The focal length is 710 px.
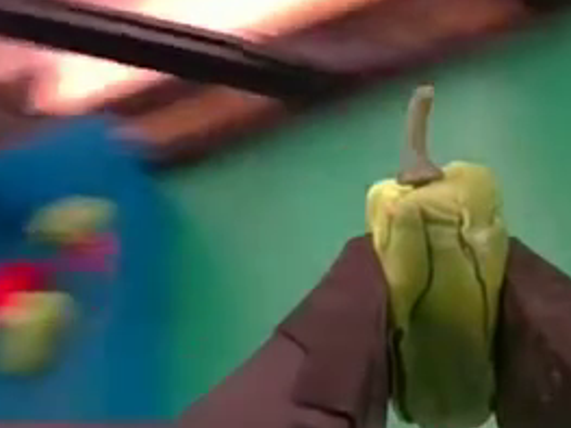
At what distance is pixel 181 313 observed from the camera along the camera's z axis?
1.191 ft

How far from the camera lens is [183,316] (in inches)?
14.27

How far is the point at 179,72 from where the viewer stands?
14.21 inches

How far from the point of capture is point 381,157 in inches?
14.05

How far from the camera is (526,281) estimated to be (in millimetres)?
86

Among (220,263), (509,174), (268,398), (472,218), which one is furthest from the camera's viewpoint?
(220,263)

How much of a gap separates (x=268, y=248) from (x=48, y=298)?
0.12 m

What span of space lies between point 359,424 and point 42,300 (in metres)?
0.35

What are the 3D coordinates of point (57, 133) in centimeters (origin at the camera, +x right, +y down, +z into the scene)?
(-12.0, -4.3, 38.1)

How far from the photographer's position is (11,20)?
32.7 centimetres

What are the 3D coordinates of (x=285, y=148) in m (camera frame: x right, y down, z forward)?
(0.001, -0.036, 0.387)

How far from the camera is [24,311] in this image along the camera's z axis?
383mm

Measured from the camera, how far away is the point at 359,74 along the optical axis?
377 mm

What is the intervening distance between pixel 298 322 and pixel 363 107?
311mm

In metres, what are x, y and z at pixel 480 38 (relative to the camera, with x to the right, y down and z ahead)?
(0.106, -0.095, 0.367)

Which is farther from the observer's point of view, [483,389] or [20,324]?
[20,324]

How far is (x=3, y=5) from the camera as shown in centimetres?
32.2

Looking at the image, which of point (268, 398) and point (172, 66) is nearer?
point (268, 398)

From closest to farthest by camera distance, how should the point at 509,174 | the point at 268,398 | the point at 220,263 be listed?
the point at 268,398, the point at 509,174, the point at 220,263

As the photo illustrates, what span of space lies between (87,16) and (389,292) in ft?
0.94

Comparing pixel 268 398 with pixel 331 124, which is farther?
pixel 331 124

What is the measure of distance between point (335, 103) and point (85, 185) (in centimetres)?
15.0

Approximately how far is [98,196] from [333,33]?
16.4 centimetres
